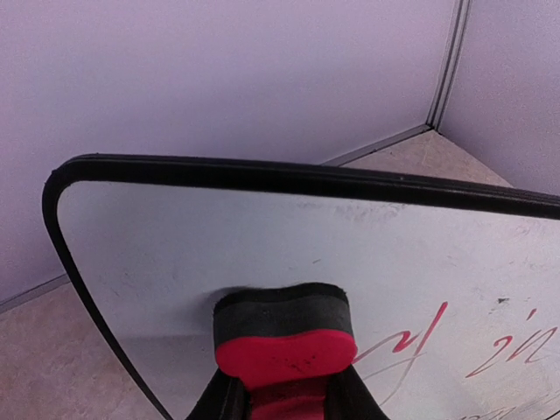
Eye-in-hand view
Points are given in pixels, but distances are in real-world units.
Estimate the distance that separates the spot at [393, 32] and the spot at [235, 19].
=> 33.1 centimetres
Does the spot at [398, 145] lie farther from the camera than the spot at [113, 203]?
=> yes
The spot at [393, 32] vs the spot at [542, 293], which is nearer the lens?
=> the spot at [542, 293]
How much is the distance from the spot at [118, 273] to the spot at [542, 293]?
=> 14.8 centimetres
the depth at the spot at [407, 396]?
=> 12.5 centimetres
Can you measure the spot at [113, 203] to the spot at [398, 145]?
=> 67.9 centimetres
